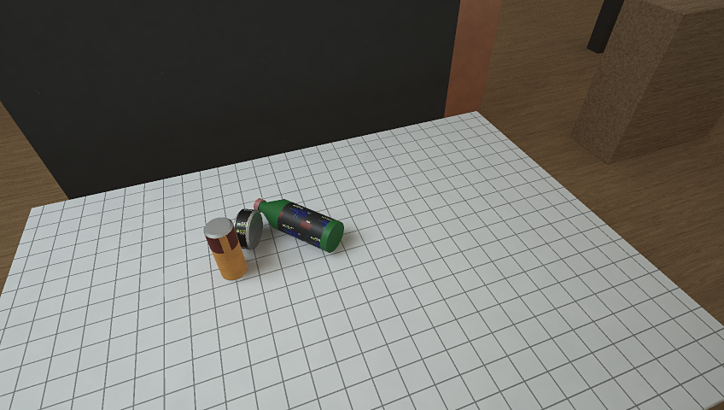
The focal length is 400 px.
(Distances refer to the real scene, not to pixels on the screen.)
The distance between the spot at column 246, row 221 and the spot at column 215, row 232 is 10 centimeters.
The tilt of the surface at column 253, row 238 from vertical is 0°.
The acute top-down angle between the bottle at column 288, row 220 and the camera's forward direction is 59°.
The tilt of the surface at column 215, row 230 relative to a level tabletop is 1°.
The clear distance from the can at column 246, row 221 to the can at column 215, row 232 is 1 centimeter.
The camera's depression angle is 43°.
